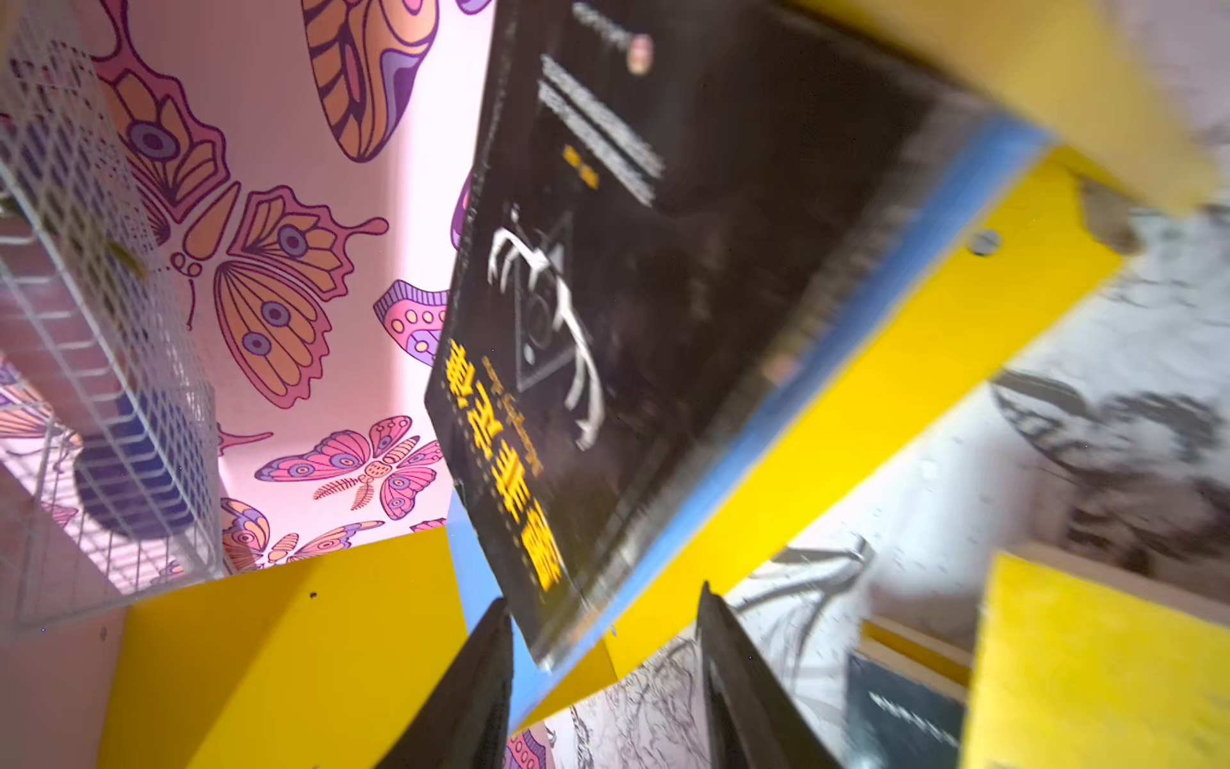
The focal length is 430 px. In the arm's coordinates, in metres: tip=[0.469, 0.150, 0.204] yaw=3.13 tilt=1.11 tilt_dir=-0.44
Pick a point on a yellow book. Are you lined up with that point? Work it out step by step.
Yellow book: pixel (1104, 650)
Spot straight below the gripper: (984, 478)
Gap right in the image ≈ 0.045 m
Gap up in the image ≈ -0.029 m
Image right, in the arm's axes = (cos(yaw), sin(yaw)) = (cos(3.13), sin(3.13)) = (-1.000, 0.012)
Image up, in the arm's axes = (-sin(yaw), cos(yaw)) = (-0.012, -1.000)
Move = gap right × image right + gap up × image up = 0.045 × (-1.000, 0.012) + (-0.029) × (-0.012, -1.000) = (-0.045, 0.030) m
New position = tip + move = (0.469, 0.150) + (-0.045, 0.030) = (0.424, 0.180) m
Distance to move = √((-0.045)² + 0.030²) = 0.054 m
Lined up (within 0.02 m)? 0.054 ≥ 0.02, so no
